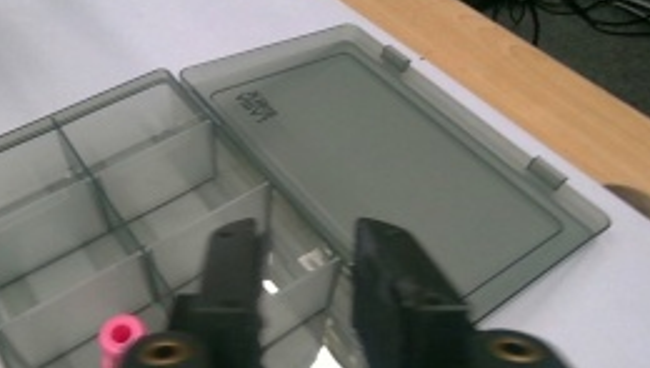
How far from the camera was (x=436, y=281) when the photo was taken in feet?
0.273

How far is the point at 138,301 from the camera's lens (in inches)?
9.16

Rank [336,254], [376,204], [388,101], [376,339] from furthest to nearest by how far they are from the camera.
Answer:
[388,101] > [376,204] > [336,254] > [376,339]

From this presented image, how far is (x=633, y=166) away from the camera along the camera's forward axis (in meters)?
0.358

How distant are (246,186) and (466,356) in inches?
9.09

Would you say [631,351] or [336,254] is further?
[631,351]

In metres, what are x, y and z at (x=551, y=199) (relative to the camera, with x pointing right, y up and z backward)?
(0.117, -0.009, -0.300)

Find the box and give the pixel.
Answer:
(106, 229)

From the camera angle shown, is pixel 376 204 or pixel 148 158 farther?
pixel 376 204

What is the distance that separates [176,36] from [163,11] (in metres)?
0.031

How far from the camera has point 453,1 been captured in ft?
1.511

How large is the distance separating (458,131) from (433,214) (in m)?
0.066

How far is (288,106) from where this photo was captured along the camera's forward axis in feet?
1.049

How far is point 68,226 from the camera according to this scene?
0.243 meters

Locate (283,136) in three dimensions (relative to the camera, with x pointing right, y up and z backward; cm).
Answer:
(-2.3, 2.6, -30.2)

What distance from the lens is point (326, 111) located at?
1.064ft

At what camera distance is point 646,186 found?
0.348 m

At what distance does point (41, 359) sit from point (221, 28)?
25.3cm
